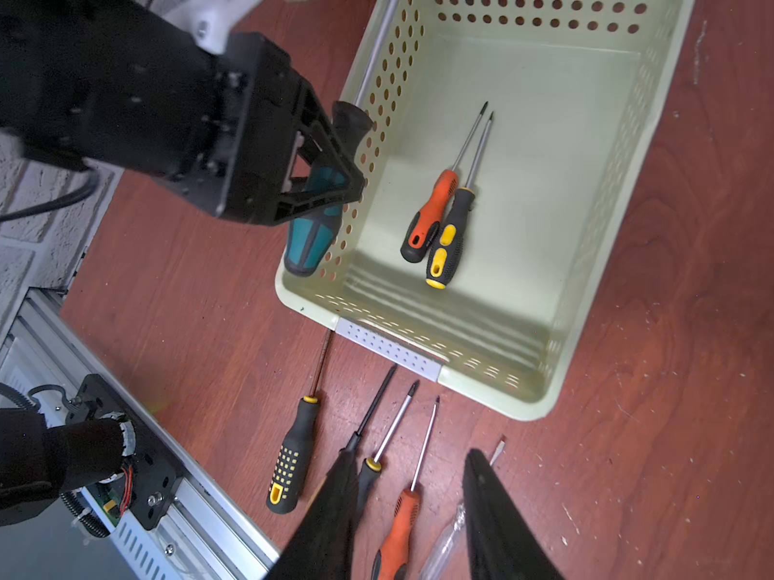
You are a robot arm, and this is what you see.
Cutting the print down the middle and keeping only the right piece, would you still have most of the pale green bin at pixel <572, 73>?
yes
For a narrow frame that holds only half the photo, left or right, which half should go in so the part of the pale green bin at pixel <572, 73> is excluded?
left
